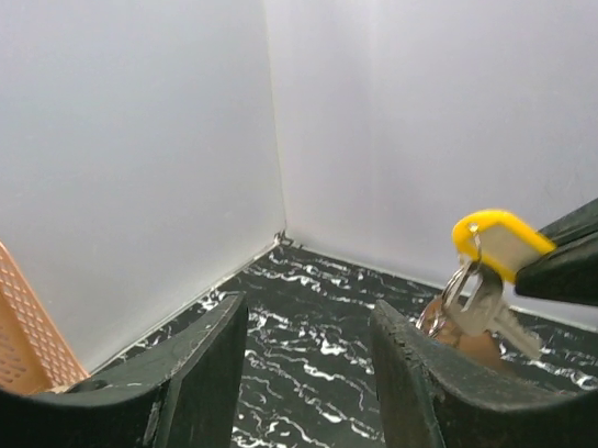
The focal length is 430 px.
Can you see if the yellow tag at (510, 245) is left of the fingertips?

no

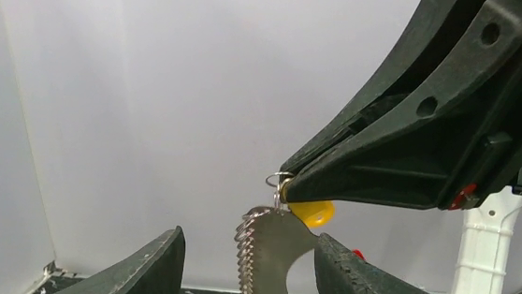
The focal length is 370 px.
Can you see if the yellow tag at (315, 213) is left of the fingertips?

no

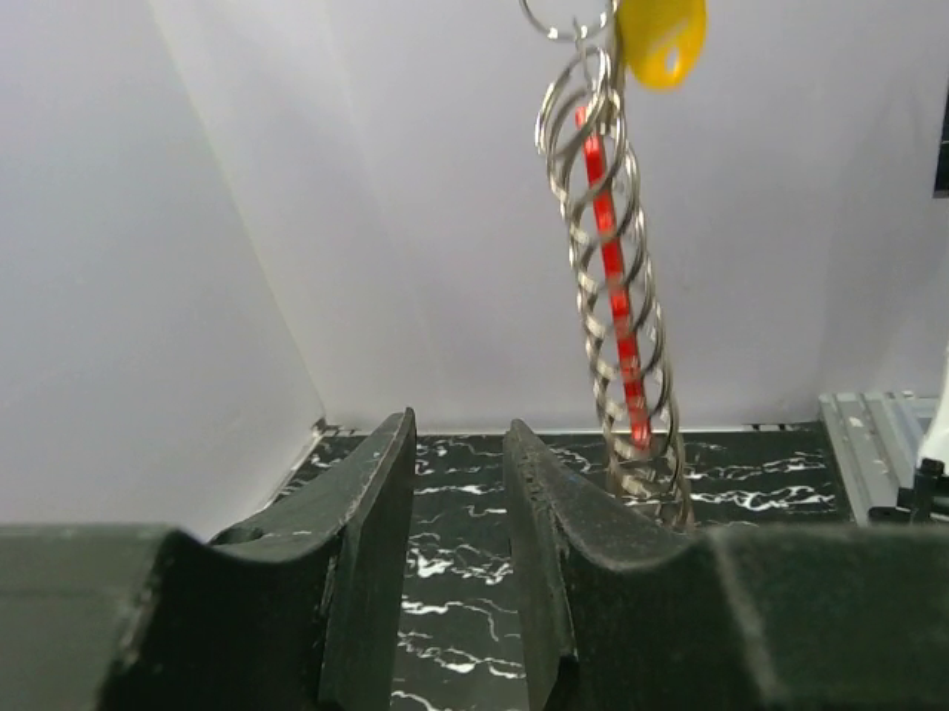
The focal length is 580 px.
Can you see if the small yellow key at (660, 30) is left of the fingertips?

no

